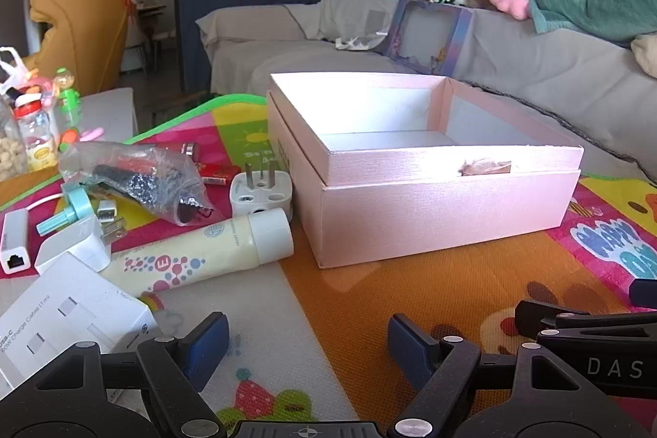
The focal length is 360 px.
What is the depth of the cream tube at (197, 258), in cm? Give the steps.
Real span ≈ 2.6 cm
Edge pixels: (189, 231), (204, 280)
Span in the image = √((204 - 189)² + (280 - 231)²) = 51 px
Distance = focal length · real span / span in the image = 360 · 2.6 / 51 = 18.4 cm
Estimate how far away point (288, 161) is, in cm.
23.7
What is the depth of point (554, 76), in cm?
74.3
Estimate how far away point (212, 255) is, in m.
0.174
